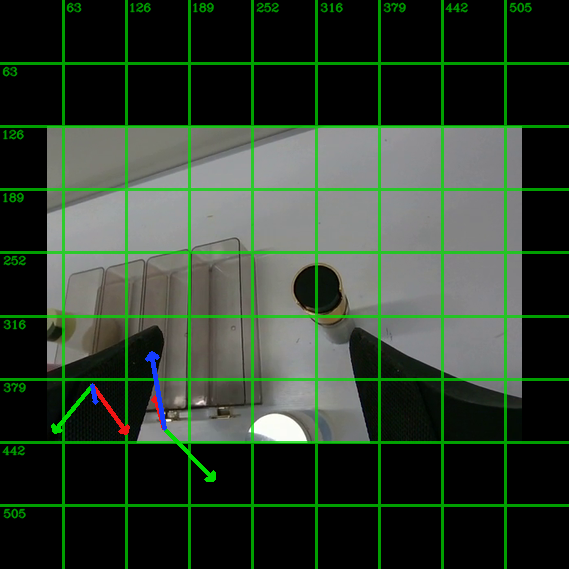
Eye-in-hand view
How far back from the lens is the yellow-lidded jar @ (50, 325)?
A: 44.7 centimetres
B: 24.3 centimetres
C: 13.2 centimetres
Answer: A
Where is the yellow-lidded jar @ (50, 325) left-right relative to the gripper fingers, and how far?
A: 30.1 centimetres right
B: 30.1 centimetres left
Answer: B
